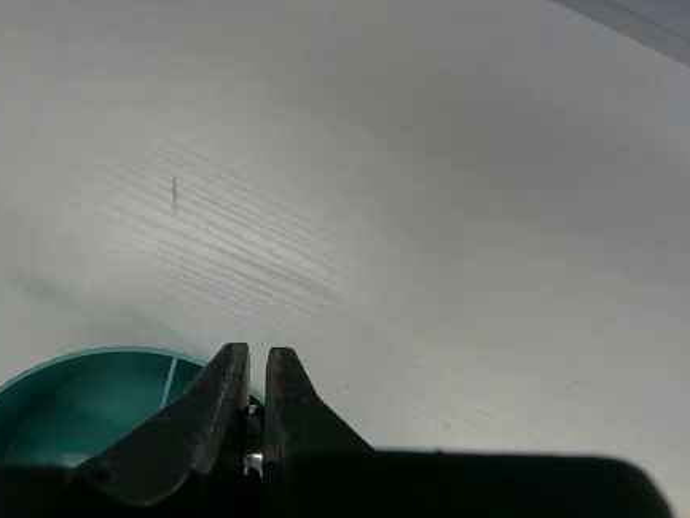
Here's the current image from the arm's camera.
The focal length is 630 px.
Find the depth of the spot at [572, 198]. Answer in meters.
about 0.345 m
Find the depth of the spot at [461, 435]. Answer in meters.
about 0.318 m
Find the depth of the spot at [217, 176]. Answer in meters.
about 0.318 m
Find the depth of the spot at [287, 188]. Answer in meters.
about 0.323 m
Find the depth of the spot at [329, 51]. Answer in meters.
about 0.337 m
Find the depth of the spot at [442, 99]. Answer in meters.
about 0.342 m
